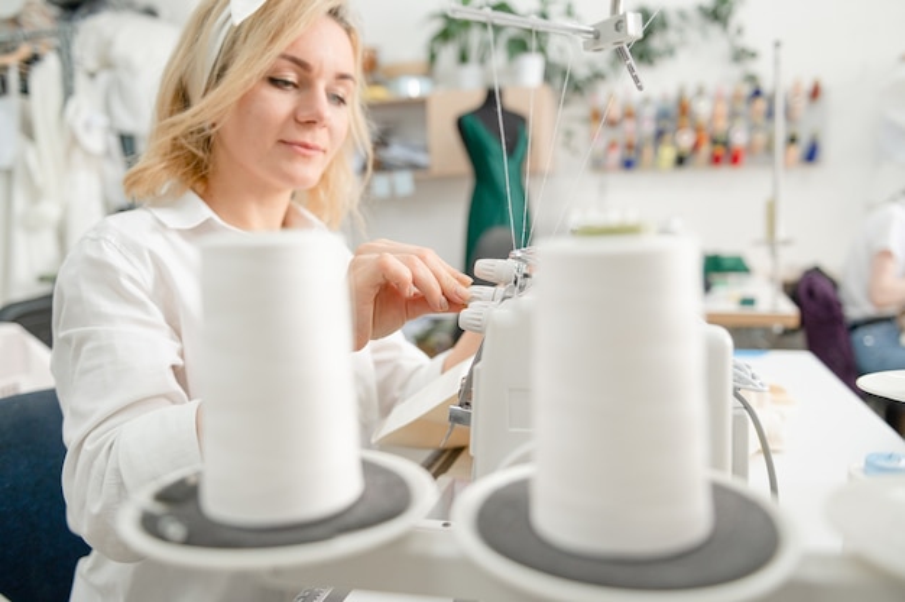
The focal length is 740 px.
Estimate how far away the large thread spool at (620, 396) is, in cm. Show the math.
Opposite edges: (622, 236), (620, 556)
Real size: about 14.9 cm
Size in pixels = sqrt((622 - 620)^2 + (556 - 236)^2) = 320 px
Distance = focal length * real size / size in pixels = 740 * 14.9 / 320 = 34.5 cm
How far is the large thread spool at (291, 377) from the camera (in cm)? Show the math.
Opposite edges: (278, 231), (281, 526)
Real size: about 15.0 cm
Size in pixels = sqrt((281 - 278)^2 + (526 - 231)^2) = 295 px
Distance = focal length * real size / size in pixels = 740 * 15.0 / 295 = 37.6 cm
